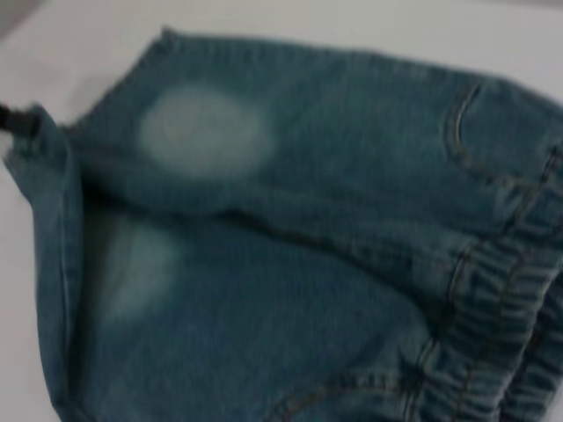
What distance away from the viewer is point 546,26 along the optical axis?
1.297 ft

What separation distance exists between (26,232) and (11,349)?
0.403ft

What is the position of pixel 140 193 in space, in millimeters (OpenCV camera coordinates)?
(-121, -15, 439)

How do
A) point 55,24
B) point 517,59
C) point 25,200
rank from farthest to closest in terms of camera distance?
point 55,24 > point 25,200 > point 517,59

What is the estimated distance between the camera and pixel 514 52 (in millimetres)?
387

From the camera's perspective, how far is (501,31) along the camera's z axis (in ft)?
1.327

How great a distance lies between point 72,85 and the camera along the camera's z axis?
614 mm

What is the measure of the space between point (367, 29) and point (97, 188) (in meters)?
0.273

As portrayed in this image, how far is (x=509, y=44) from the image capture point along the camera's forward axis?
393 mm

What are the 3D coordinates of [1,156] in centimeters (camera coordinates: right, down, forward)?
(-31.4, -6.2, 59.1)

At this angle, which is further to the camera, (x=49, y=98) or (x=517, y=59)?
(x=49, y=98)

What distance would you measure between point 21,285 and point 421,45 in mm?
387

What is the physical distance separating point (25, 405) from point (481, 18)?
448 millimetres

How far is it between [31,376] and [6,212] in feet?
0.628

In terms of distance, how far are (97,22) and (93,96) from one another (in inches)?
6.08

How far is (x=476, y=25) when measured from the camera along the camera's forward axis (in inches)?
16.48

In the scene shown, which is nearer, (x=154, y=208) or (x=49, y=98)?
(x=154, y=208)

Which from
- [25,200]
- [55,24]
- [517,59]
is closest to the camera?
[517,59]

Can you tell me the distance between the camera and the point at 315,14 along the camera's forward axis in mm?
507

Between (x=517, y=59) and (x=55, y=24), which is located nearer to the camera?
(x=517, y=59)

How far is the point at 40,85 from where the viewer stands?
64.6cm

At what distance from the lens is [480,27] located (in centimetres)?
41.5

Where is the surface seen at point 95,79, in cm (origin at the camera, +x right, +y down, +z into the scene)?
(-21.5, -14.9, 60.2)
